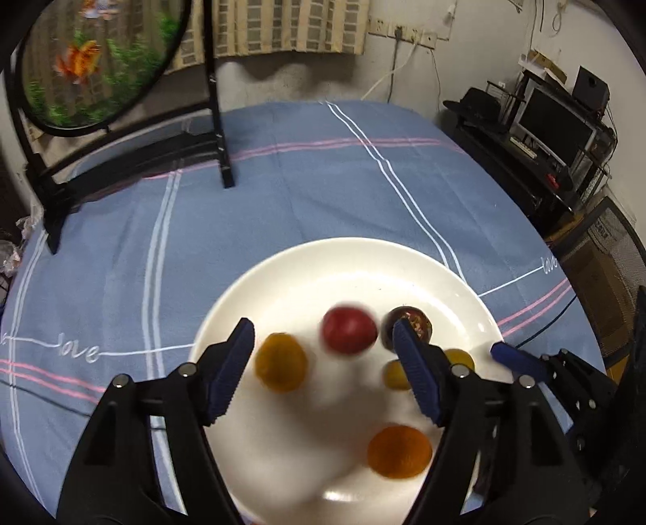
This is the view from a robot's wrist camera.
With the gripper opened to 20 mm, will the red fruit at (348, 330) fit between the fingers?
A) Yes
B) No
B
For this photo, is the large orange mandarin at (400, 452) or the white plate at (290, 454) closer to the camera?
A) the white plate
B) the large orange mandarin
B
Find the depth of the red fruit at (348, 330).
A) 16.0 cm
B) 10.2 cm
A
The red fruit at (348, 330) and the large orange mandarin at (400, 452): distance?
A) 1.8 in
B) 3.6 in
B
